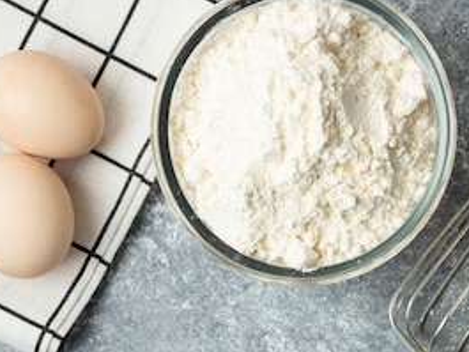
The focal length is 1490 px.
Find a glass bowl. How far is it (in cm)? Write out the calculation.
Pixel: (436, 107)
Endpoints: (163, 191), (443, 71)
Apparent size = sqrt((443 - 163)**2 + (191 - 71)**2) = 305 px
Physical size ~ 12.9 cm
Depth = focal length * physical size / apparent size = 1490 * 12.9 / 305 = 63.0 cm
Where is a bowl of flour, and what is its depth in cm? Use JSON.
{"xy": [305, 131], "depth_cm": 60.0}
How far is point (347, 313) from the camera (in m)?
0.696
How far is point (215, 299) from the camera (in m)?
0.696
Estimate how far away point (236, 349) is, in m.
0.698
